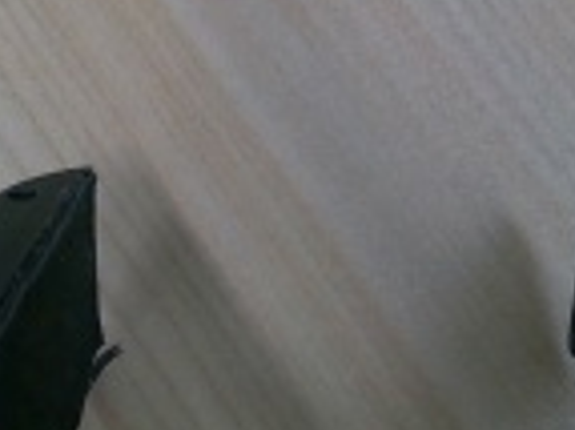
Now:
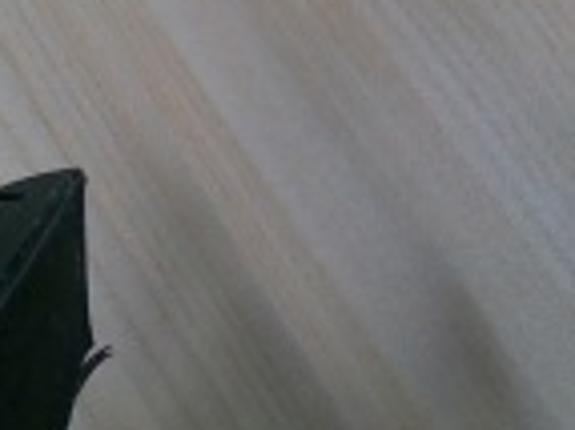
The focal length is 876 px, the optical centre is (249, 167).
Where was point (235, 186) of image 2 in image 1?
[177, 76]
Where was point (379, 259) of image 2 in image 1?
[341, 152]
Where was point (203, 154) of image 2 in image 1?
[139, 40]
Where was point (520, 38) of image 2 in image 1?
out of view
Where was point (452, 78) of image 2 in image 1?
out of view
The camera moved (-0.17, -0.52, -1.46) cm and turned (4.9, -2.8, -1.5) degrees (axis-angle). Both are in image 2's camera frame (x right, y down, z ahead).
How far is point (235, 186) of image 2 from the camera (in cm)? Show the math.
In image 1: (177, 76)
Lens distortion: small
With the camera's turn undone = (177, 76) rotated by (-4.9, 2.8, 1.5) degrees = (222, 150)
Shift in y = 150 - 186 = -36 px
Pixels from centre = 150 - 167 = -17 px
Depth = (focal length * move down - pixels from centre * move ahead) / shift = (876 * (-0.52) - (-17) * (-1.46)) / (-36) = (-455.52 - 24.82) / (-36) = -480.34 / (-36) = 13.3 cm
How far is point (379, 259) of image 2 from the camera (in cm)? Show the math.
In image 1: (341, 152)
Lens distortion: small
With the camera's turn undone = (341, 152) rotated by (-4.9, 2.8, 1.5) degrees = (384, 230)
Shift in y = 230 - 259 = -29 px
Pixels from centre = 230 - 167 = 63 px
Depth = (focal length * move down - pixels from centre * move ahead) / shift = (876 * (-0.52) - 63 * (-1.46)) / (-29) = (-455.52 - (-91.98)) / (-29) = -363.54 / (-29) = 12.5 cm
